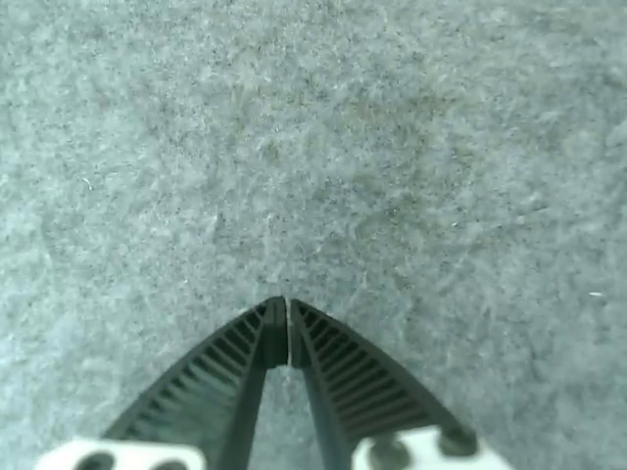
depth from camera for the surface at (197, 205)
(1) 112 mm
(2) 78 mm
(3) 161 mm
3
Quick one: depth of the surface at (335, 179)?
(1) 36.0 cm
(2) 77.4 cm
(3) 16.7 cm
3
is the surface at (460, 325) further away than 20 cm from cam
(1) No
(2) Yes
1
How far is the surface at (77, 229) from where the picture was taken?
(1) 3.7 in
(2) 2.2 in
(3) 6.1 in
3
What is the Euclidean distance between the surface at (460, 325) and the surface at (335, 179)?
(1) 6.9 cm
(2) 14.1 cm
1
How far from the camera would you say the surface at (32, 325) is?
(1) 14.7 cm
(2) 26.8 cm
1
